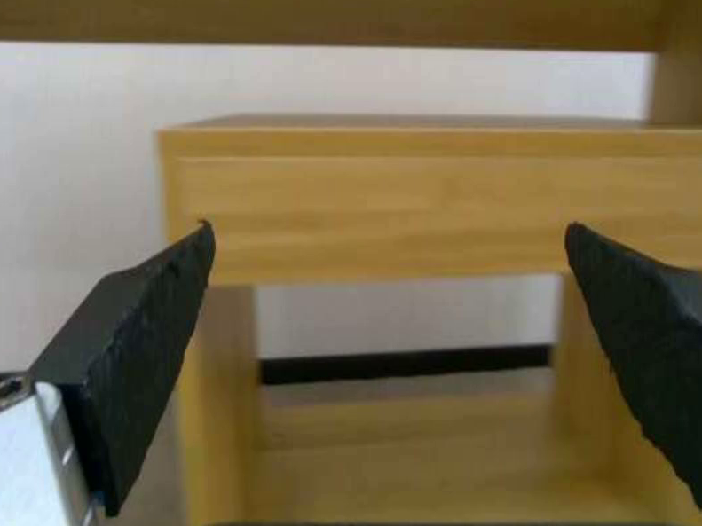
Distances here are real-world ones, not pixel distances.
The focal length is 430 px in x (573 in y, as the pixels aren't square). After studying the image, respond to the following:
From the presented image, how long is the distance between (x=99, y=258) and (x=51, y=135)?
213 millimetres

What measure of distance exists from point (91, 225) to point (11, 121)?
0.216 m

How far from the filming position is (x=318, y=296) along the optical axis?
0.979m

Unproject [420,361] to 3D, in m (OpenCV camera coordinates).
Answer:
(0.163, 0.173, 1.024)

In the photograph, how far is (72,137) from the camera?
2.947 feet

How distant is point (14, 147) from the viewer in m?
0.899

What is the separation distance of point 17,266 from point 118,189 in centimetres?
27.0

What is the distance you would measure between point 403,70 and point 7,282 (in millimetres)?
934

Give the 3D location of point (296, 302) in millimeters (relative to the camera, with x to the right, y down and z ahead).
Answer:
(-122, 67, 984)

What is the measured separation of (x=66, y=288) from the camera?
97.1 cm

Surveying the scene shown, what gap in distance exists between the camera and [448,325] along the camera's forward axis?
1.007 m

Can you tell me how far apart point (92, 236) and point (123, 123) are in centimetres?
20.3

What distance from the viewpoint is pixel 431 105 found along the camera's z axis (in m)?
0.883

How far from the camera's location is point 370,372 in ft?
3.363

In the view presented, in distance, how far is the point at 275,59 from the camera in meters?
0.866

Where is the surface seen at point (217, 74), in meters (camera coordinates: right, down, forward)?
(-0.272, -0.291, 0.876)

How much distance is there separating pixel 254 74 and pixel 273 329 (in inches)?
16.58

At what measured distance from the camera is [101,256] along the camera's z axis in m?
0.957
